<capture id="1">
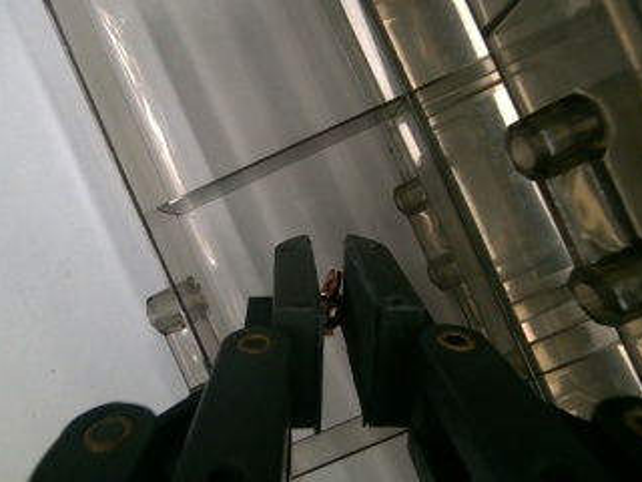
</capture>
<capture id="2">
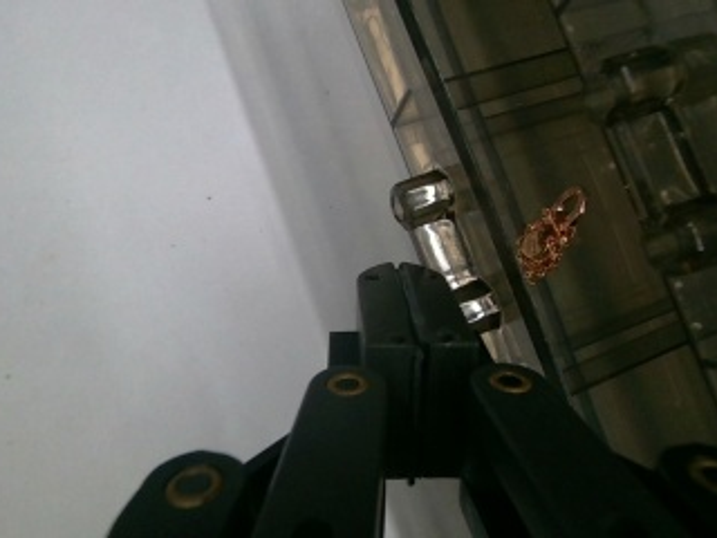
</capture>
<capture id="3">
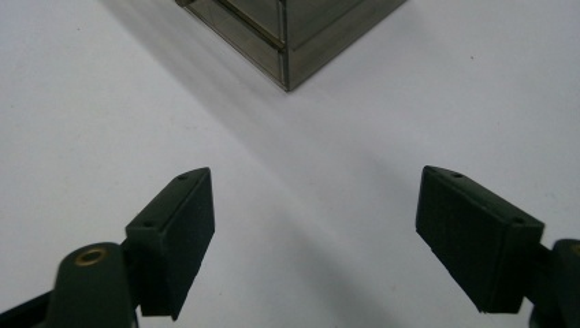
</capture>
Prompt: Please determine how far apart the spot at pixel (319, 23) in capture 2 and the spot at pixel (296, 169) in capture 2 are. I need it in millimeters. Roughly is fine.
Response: 53 millimeters

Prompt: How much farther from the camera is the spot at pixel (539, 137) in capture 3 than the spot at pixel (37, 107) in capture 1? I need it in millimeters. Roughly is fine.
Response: 33 millimeters

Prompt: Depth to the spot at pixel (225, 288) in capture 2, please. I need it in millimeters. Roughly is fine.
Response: 147 millimeters

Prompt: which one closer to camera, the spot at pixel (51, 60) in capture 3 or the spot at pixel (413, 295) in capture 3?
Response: The spot at pixel (413, 295) in capture 3

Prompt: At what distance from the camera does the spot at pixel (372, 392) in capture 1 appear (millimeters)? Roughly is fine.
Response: 78 millimeters

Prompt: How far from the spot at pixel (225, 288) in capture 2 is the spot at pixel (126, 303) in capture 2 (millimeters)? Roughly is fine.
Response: 28 millimeters

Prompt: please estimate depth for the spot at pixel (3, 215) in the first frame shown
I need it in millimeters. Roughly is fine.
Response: 145 millimeters

